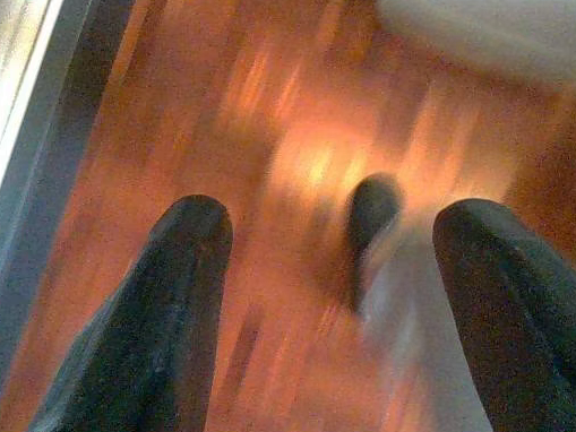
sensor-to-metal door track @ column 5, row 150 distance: 0.56 m.
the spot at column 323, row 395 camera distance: 0.67 m.
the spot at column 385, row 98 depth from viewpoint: 0.65 m.
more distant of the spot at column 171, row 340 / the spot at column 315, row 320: The spot at column 315, row 320.
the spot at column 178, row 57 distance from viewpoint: 0.66 m.
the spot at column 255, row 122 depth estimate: 0.66 m.
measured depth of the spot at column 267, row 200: 0.66 m.
